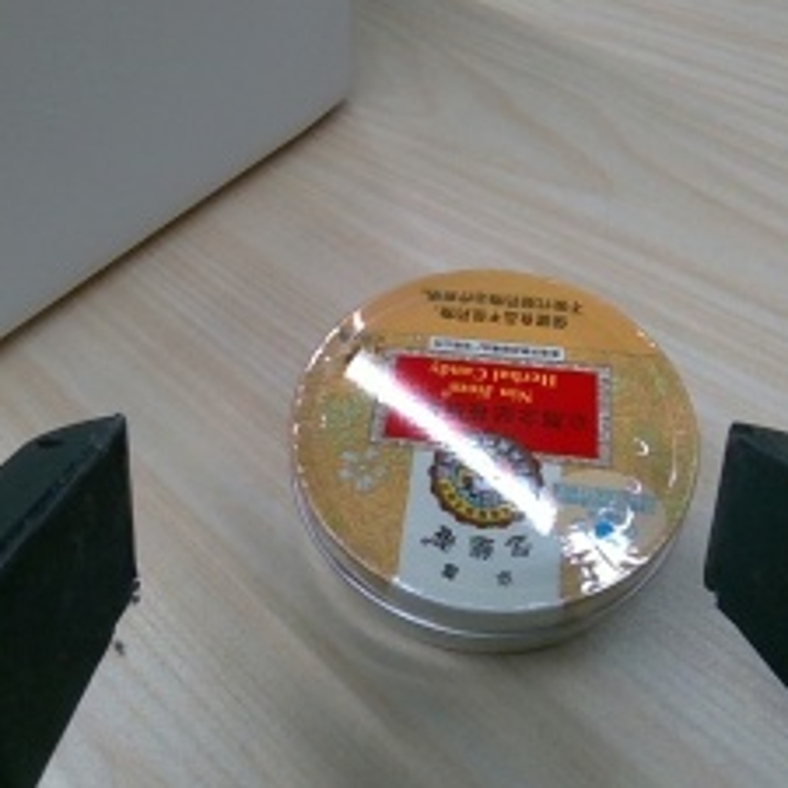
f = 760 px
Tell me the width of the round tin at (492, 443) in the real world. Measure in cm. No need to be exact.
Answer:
about 7 cm
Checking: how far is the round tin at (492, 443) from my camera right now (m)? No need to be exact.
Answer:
about 0.13 m
